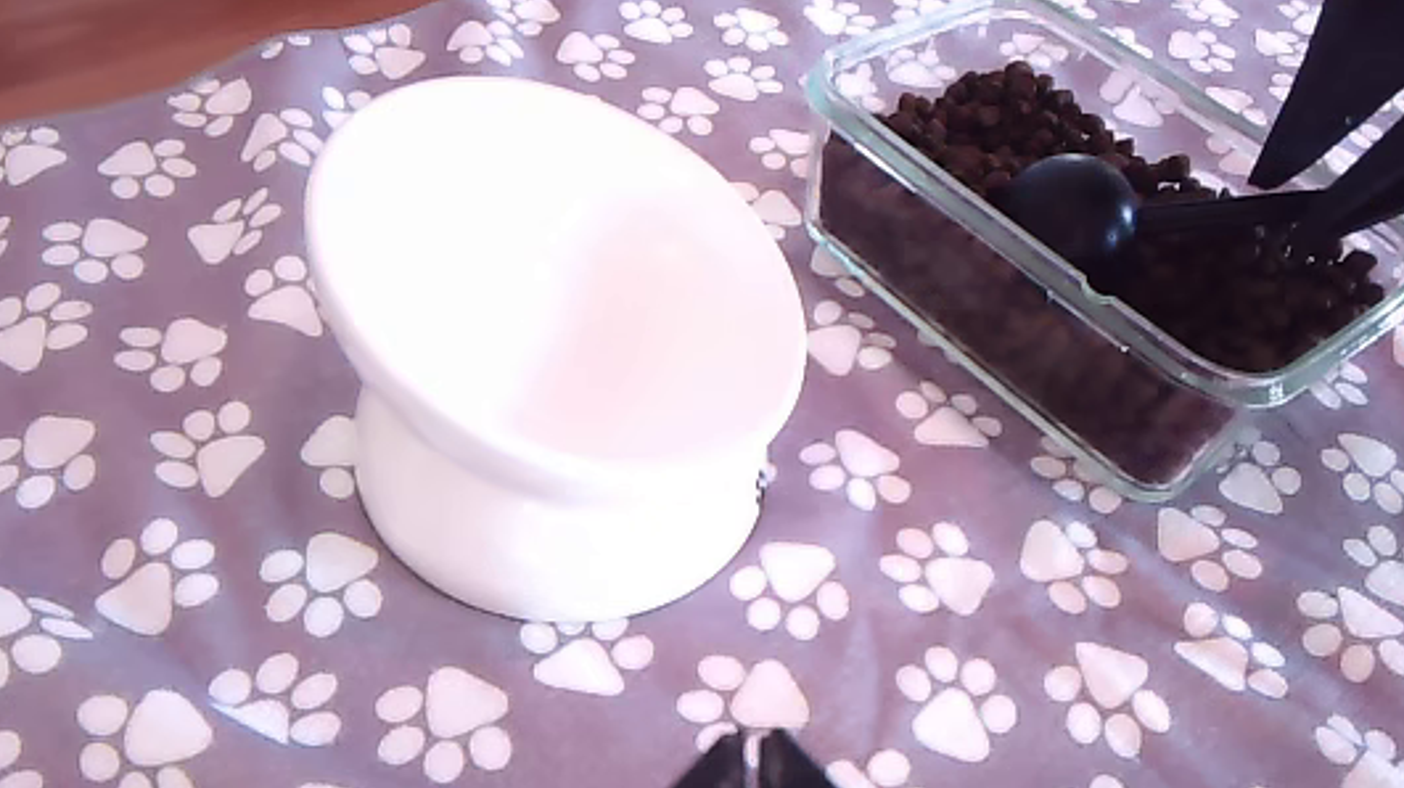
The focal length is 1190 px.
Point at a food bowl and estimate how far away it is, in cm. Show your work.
Pixel: (567, 315)
Edge pixels: (512, 79), (626, 615)
Apparent size = √((626 - 512)² + (615 - 79)²) = 548 px
Actual size ≈ 14.9 cm
Depth = focal length · actual size / apparent size = 1190 · 14.9 / 548 = 32.4 cm
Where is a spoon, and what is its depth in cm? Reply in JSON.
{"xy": [1077, 204], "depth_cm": 36.7}
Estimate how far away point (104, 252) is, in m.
0.384
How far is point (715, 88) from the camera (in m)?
0.489
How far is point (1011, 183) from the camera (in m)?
0.388
